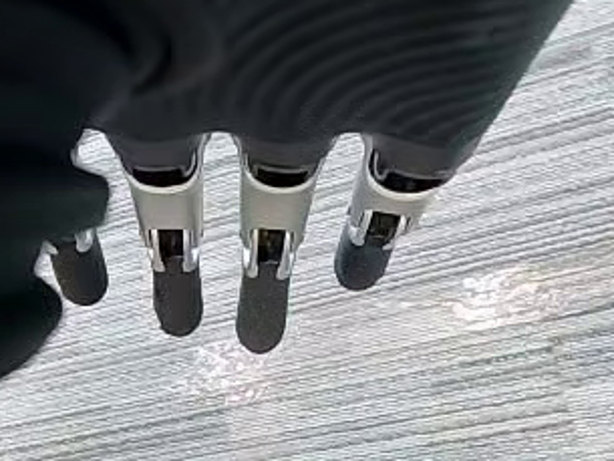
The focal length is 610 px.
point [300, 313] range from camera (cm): 60.2
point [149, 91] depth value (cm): 6.3
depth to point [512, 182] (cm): 61.4
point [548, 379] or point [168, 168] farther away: point [548, 379]
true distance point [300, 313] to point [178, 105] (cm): 54.0
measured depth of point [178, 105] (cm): 7.0
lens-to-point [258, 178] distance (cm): 12.3
